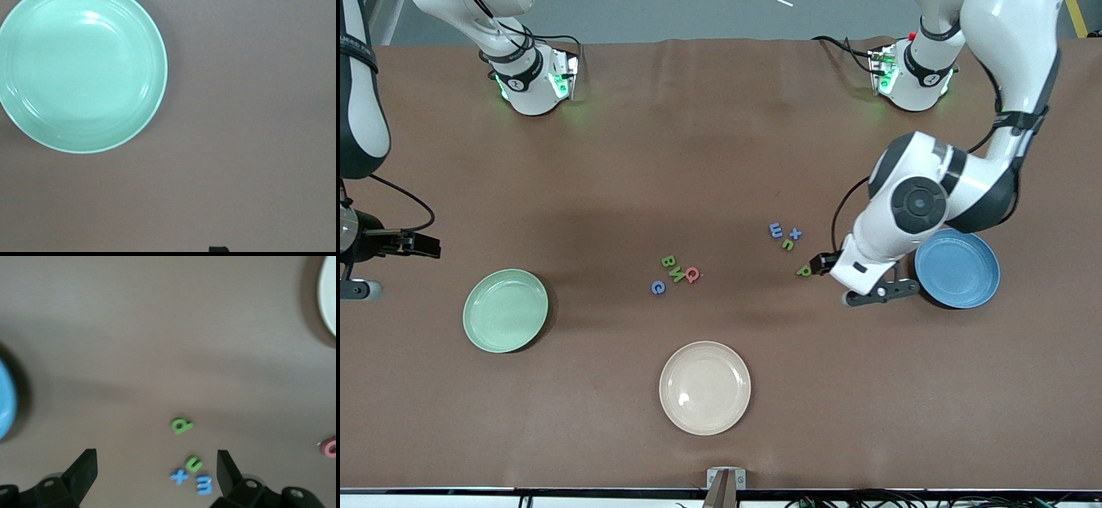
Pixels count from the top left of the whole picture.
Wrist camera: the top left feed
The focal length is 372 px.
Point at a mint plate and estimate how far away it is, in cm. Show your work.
Location: (78, 65)
Edge pixels: (17, 4), (142, 129)
Size in pixels = √((142 - 17)² + (129 - 4)²) = 177 px
Actual size ≈ 19.5 cm
Distance = focal length · actual size / size in pixels = 372 · 19.5 / 177 = 41.0 cm
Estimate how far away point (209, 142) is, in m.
0.472
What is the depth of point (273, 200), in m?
0.497
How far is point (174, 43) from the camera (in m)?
0.437
